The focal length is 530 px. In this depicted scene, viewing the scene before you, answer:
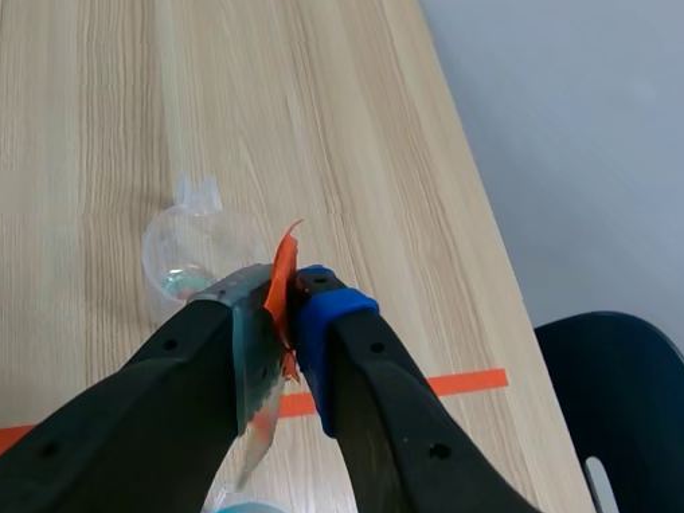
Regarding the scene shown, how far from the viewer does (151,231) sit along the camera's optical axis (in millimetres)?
399

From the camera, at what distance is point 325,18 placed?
0.72m

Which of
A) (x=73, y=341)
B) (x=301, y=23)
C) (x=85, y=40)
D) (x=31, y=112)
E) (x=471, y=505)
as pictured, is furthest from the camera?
(x=301, y=23)

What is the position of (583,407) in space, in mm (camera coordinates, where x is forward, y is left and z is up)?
(632, -295, -185)

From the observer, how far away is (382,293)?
554 mm

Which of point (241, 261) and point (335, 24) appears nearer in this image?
point (241, 261)

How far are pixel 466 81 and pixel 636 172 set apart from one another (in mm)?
339

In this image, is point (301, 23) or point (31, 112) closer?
point (31, 112)

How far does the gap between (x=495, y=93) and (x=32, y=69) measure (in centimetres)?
72.0

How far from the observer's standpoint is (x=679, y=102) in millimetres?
816

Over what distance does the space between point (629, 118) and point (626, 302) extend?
0.45 meters

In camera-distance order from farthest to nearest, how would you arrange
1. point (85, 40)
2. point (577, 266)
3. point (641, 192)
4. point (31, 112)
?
point (577, 266) → point (641, 192) → point (85, 40) → point (31, 112)

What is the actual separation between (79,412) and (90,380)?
15.08 inches

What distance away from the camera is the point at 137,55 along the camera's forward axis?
0.57 meters

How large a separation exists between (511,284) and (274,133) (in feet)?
1.08

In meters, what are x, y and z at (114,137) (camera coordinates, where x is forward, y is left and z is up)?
(0.513, 0.221, 0.116)

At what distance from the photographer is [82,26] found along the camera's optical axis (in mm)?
555

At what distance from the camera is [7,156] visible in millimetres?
463

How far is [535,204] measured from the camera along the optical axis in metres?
1.07

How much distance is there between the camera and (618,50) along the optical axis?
807 millimetres

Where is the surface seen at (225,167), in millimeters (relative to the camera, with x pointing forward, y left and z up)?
(548, 121, 92)

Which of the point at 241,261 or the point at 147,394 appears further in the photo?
the point at 241,261

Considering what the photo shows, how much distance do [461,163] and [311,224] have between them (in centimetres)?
24.8
